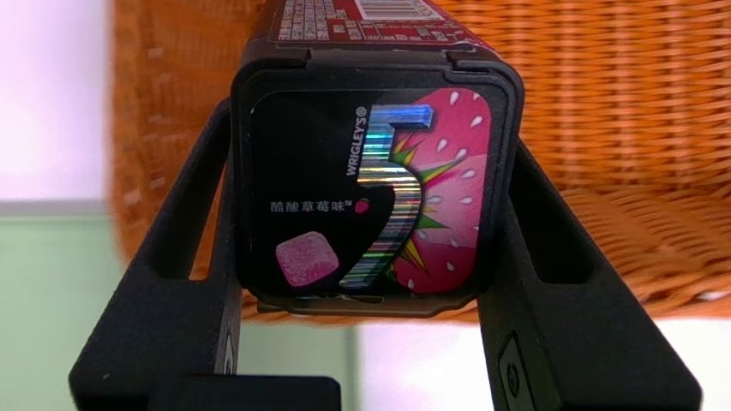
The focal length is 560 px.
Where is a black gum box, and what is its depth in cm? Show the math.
Location: (378, 97)
Opposite edges: (233, 147), (513, 153)
Size in pixels = sqrt((513 - 233)^2 + (153 - 147)^2) = 280 px
Physical size: about 4.7 cm
Distance = focal length * physical size / size in pixels = 560 * 4.7 / 280 = 9.4 cm
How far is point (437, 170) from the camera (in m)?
0.093
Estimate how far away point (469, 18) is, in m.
0.271
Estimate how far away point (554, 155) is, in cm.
26.0
